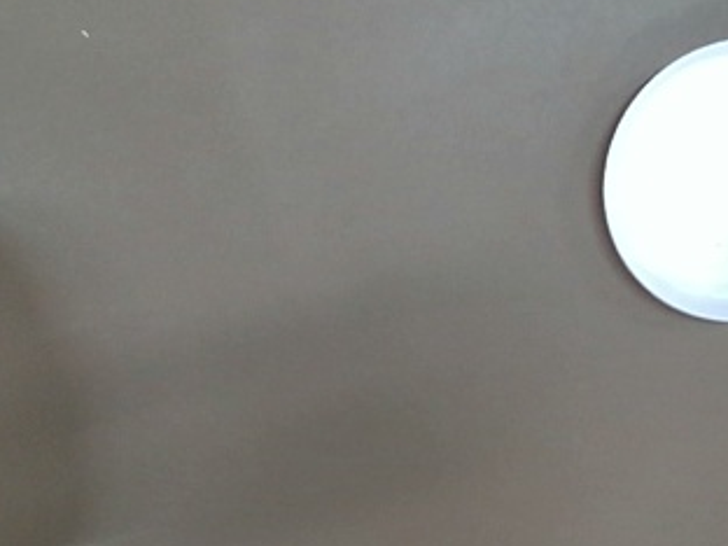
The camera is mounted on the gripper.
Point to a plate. 710,185
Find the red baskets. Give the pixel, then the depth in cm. I can't tell, because I don't see any red baskets.
